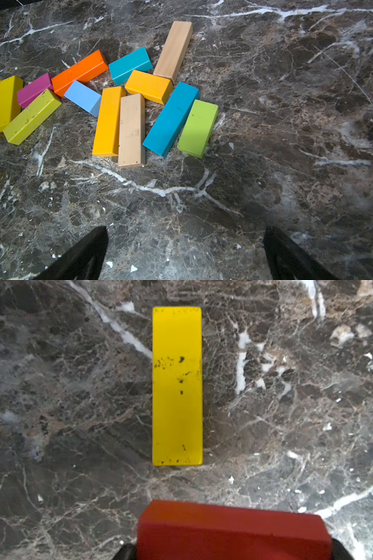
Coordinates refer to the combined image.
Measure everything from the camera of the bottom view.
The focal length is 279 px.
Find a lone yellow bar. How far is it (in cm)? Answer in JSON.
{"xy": [177, 386], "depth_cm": 16.7}
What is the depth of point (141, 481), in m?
0.176
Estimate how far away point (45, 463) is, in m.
0.175
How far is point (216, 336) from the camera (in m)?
0.185
